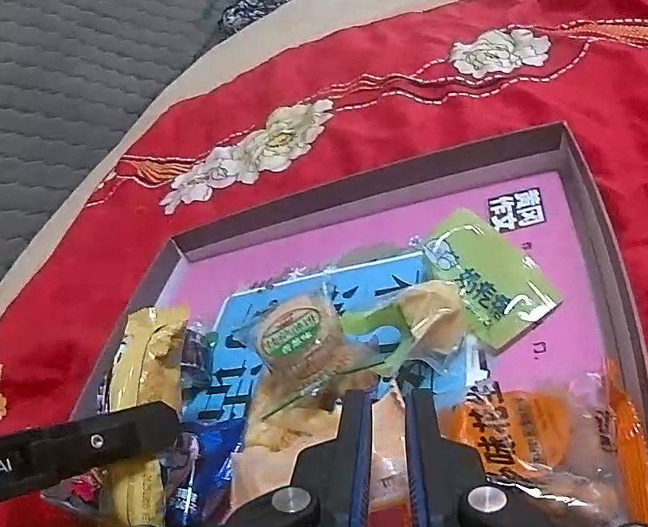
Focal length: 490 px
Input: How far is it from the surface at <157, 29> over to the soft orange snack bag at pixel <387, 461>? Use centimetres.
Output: 118.5
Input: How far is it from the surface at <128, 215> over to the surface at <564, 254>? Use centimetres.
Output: 46.1
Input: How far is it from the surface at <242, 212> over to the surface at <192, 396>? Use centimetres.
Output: 13.6
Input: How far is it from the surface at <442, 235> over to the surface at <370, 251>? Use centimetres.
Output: 6.0
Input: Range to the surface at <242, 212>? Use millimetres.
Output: 346
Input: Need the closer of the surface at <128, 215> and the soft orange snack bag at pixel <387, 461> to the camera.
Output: soft orange snack bag at pixel <387, 461>
